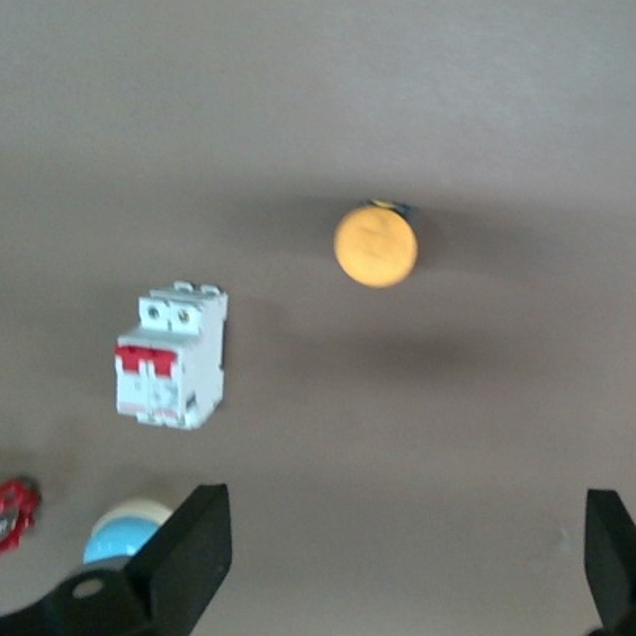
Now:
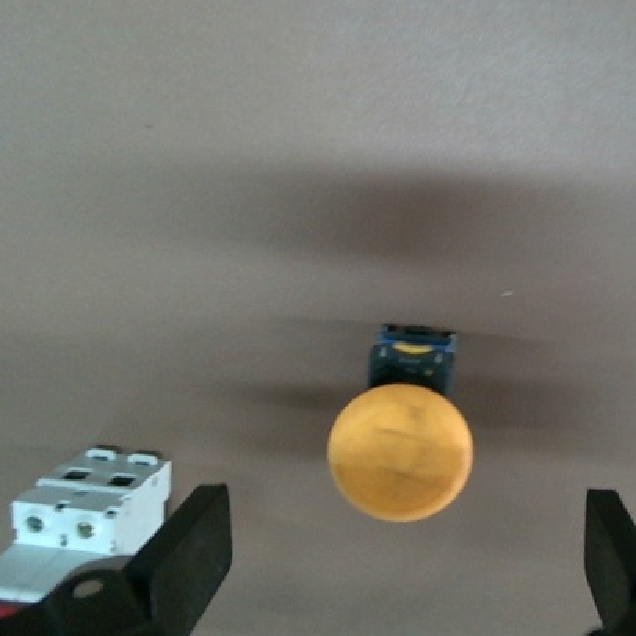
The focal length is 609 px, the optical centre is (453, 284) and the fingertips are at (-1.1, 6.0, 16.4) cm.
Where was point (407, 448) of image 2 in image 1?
[379, 241]
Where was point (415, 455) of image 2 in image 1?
[383, 245]
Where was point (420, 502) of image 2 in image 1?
[386, 272]
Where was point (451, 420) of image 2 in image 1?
[404, 228]
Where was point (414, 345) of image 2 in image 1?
[386, 203]
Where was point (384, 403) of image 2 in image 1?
[367, 215]
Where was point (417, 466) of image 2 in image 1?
[384, 251]
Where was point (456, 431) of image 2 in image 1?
[407, 234]
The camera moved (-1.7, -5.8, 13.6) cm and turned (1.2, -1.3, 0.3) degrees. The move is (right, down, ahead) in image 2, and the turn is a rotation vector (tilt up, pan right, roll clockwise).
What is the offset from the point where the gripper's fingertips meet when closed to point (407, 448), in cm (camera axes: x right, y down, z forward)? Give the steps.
Same point in image 1: (379, 241)
Lens distortion: small
With the camera's turn undone = (379, 241) rotated by (-1.2, 1.3, -0.3) degrees = (393, 254)
Disparity in y = 254 − 448 = -194 px
Pixels from centre = 254 − 284 = -30 px
Depth = (focal length × move down − pixels from centre × move ahead) ÷ disparity = (609 × (-5.8) − (-30) × 13.6) ÷ (-194) = (-3532.2 − (-408)) ÷ (-194) = -3124.2 ÷ (-194) = 16.1 cm
Right of the camera = (x − centre x) × depth ÷ focal length = (407 − 453) × 16.1 ÷ 609 = -1.2 cm
Down from the camera = (y − centre y) × depth ÷ focal length = (448 − 284) × 16.1 ÷ 609 = 4.3 cm
Offset = (right, down, depth) − fingertips = (-1.2, 4.3, 16.1) − (-1.1, 6.0, 16.4) = (-0.1, -1.7, -0.3) cm
Would closing now pinch that exact spot? maybe
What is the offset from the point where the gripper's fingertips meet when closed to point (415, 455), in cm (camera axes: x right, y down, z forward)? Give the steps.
Same point in image 1: (383, 245)
Lens distortion: small
With the camera's turn undone = (383, 245) rotated by (-1.2, 1.3, -0.3) degrees = (397, 258)
Disparity in y = 258 − 455 = -197 px
Pixels from centre = 258 − 284 = -26 px
Depth = (focal length × move down − pixels from centre × move ahead) ÷ disparity = (609 × (-5.8) − (-26) × 13.6) ÷ (-197) = (-3532.2 − (-353.6)) ÷ (-197) = -3178.6 ÷ (-197) = 16.1 cm
Right of the camera = (x − centre x) × depth ÷ focal length = (415 − 453) × 16.1 ÷ 609 = -1.0 cm
Down from the camera = (y − centre y) × depth ÷ focal length = (455 − 284) × 16.1 ÷ 609 = 4.5 cm
Offset = (right, down, depth) − fingertips = (-1.0, 4.5, 16.1) − (-1.1, 6.0, 16.4) = (0.1, -1.5, -0.3) cm
Would closing now pinch that exact spot? maybe
